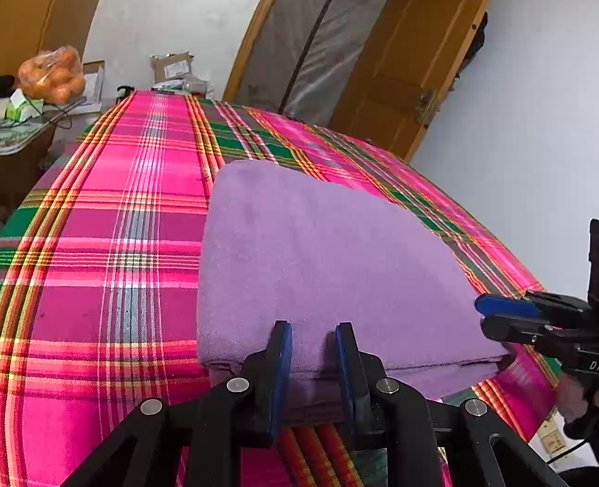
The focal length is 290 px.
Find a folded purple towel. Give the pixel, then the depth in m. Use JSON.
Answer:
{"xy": [319, 262], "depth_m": 0.161}

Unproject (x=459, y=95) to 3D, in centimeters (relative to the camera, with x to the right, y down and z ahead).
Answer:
(82.6, -79.5, 119.8)

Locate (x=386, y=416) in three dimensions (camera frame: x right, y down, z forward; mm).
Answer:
(23, 47, 66)

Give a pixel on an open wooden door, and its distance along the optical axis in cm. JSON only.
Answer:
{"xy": [416, 66], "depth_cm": 117.0}

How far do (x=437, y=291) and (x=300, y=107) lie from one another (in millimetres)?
2072

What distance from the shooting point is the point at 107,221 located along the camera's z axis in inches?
6.57

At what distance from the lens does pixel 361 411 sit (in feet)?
0.22

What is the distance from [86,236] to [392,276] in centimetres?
20.1

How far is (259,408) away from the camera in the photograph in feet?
0.23

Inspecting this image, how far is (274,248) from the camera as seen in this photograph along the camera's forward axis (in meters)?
0.16

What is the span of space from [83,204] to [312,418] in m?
0.21

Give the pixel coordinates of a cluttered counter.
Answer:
[7, 145]

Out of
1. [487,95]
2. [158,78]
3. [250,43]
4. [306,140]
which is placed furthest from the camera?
[250,43]

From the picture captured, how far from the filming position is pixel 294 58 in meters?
1.71

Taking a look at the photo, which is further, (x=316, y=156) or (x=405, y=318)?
(x=316, y=156)

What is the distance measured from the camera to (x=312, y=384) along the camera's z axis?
0.358 feet

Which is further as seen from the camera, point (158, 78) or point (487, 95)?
point (158, 78)

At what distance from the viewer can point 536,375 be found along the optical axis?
0.18m

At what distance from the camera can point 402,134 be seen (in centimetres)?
124.2

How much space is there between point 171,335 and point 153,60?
5.526ft
